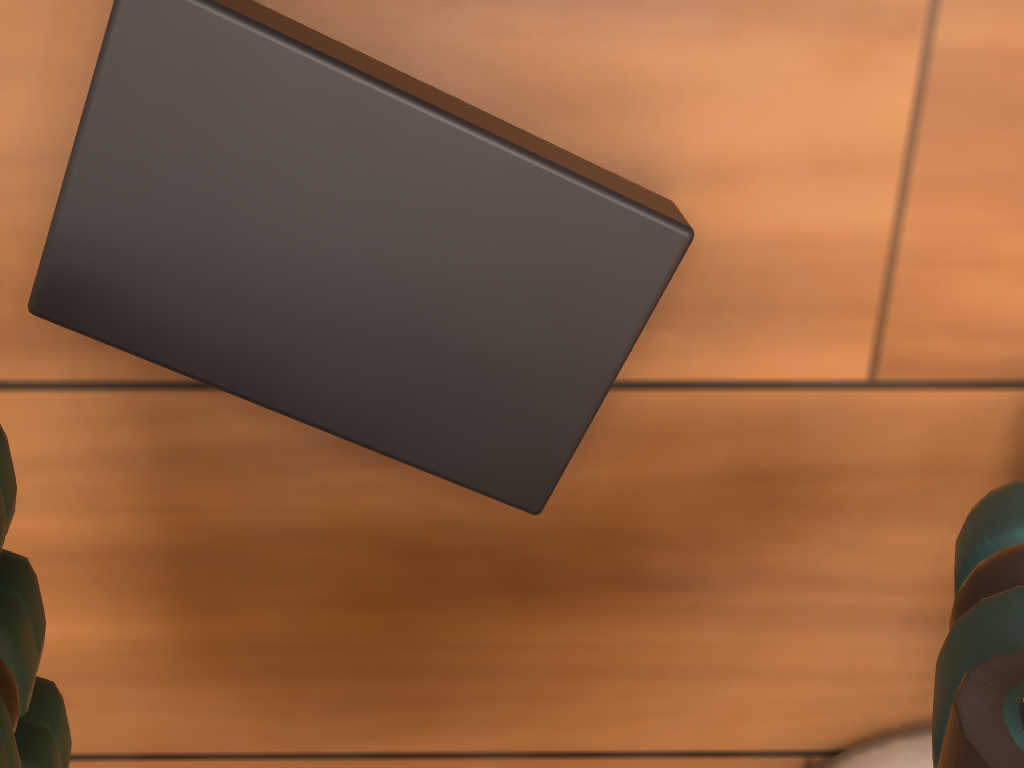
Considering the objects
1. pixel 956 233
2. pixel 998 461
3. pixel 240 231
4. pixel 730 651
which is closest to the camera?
pixel 240 231

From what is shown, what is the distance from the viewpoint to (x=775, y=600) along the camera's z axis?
26.6 centimetres

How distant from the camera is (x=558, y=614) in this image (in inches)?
10.50

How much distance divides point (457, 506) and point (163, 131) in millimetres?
117

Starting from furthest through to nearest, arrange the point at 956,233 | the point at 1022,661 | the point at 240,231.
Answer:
1. the point at 956,233
2. the point at 240,231
3. the point at 1022,661

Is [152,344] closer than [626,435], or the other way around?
[152,344]

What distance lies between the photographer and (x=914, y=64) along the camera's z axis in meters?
0.209

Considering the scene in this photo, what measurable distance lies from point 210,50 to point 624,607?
174mm

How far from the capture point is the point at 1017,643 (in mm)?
125

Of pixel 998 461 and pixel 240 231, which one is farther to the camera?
pixel 998 461

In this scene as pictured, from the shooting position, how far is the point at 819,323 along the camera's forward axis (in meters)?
0.233

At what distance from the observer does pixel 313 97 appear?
0.606 feet

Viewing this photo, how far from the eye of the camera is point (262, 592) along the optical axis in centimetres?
26.3

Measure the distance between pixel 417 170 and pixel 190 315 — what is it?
0.188 ft

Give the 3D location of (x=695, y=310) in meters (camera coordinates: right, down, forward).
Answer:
(0.044, -0.018, 0.232)

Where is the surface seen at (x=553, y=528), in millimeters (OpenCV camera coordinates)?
(11, 38, 256)

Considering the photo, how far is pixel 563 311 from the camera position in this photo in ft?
0.665

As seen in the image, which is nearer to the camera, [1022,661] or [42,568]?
[1022,661]

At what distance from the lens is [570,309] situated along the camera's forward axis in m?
0.203

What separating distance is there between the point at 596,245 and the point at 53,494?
15.6cm

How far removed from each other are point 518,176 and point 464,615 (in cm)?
13.0

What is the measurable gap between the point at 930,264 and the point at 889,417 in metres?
0.040

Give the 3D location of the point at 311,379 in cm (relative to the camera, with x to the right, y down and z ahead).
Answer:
(-4.3, -0.1, 20.8)
